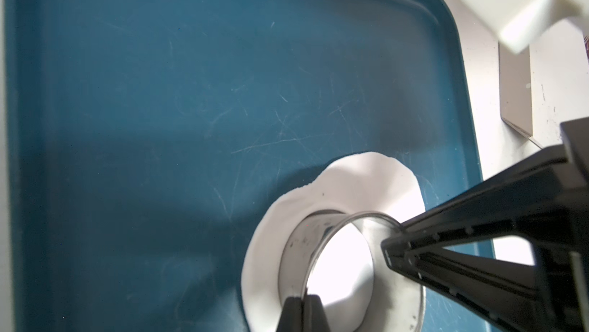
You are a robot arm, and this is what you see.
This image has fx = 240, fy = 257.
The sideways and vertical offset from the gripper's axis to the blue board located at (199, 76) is 49 millimetres to the left and 73 millimetres up.
